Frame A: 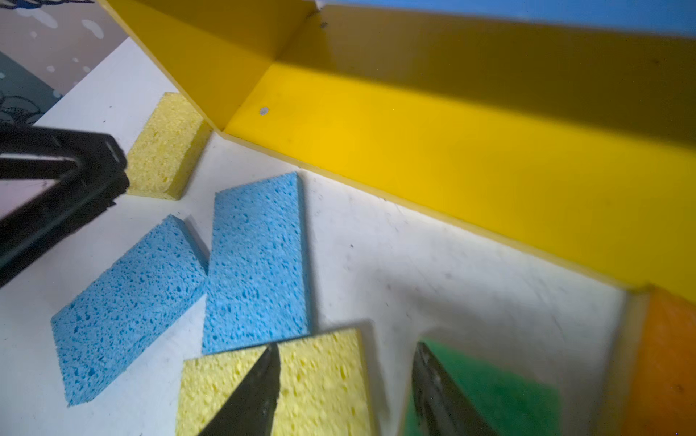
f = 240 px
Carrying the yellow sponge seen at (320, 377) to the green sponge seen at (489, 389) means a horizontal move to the right in the frame.
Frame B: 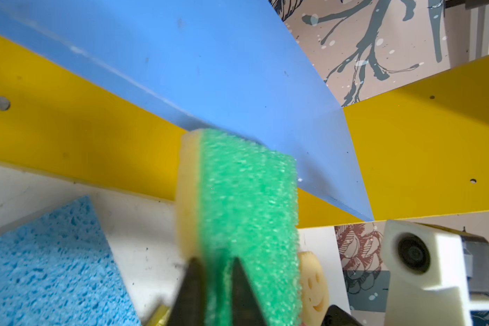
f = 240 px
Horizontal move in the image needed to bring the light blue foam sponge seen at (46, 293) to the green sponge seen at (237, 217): right.
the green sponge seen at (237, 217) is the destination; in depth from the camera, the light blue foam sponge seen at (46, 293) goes closer
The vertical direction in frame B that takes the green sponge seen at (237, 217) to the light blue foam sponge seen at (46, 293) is down.
